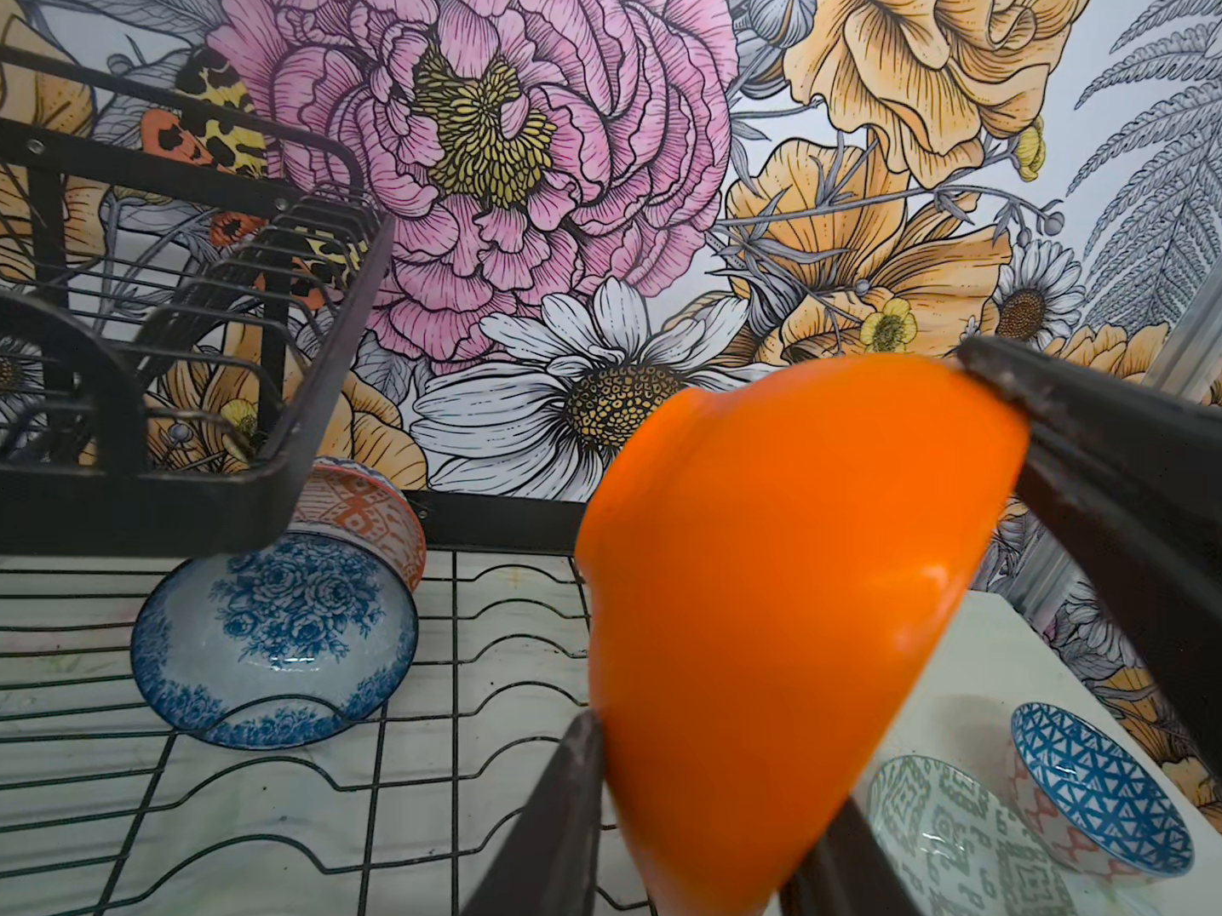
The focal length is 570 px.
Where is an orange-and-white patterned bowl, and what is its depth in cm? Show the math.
Pixel: (351, 506)
Edges: (356, 544), (388, 478)
Apparent size = sqrt((388 - 356)^2 + (544 - 478)^2) = 73 px
Physical size: about 4.3 cm
Distance from the camera = focal length * physical size / apparent size = 570 * 4.3 / 73 = 33.6 cm
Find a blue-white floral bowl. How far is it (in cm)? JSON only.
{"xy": [272, 637], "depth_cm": 32.1}
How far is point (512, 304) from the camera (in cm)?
45.5
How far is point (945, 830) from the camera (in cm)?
36.3
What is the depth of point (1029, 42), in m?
0.46
